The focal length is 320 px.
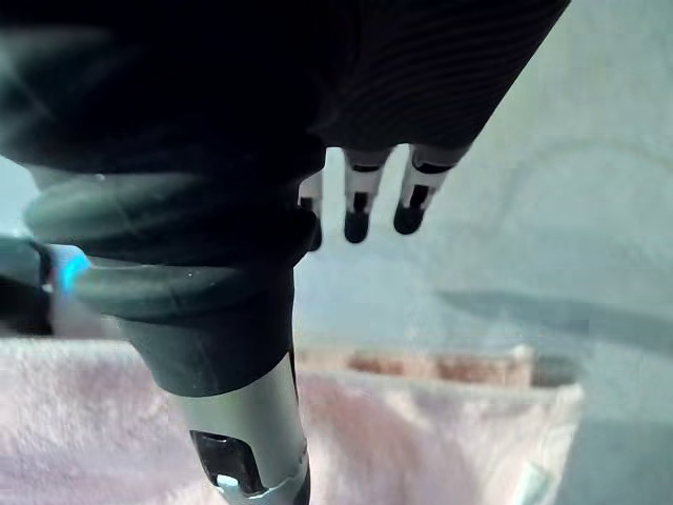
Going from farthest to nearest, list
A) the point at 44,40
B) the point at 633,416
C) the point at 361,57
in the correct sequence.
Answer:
the point at 633,416
the point at 361,57
the point at 44,40

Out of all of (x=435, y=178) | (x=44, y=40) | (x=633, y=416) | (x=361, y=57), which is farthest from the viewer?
(x=633, y=416)

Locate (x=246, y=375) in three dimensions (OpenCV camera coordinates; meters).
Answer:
(-0.017, 0.024, 0.069)

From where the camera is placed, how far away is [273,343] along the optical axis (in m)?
0.07

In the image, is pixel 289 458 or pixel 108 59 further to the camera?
pixel 289 458

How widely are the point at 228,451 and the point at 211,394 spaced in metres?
0.02

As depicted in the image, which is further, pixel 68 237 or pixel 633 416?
pixel 633 416

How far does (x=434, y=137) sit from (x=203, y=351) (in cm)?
8.1

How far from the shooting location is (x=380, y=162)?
0.11 m

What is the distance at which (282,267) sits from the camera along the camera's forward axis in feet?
0.20

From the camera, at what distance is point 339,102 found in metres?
0.07

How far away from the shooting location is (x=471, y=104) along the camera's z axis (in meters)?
0.08

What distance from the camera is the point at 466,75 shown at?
6.9cm

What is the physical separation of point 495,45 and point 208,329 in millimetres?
78

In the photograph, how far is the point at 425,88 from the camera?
0.07 metres

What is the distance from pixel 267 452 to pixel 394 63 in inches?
3.69

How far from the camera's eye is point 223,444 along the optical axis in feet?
0.25

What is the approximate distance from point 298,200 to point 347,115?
1.17 inches

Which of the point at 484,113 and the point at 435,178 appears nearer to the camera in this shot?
the point at 484,113

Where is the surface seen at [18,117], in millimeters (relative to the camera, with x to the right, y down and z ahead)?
(-36, -17, 36)

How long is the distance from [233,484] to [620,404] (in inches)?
12.05

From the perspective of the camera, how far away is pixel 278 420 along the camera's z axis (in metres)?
0.08

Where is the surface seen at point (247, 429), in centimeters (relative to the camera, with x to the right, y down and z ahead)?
(-1.9, 3.9, 7.6)
